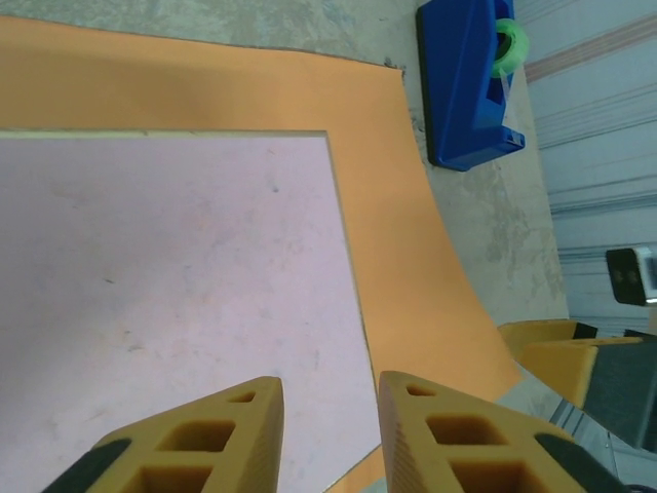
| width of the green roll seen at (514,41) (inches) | 1 |
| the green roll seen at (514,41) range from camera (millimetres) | 334 |
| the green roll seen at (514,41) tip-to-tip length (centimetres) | 4 |
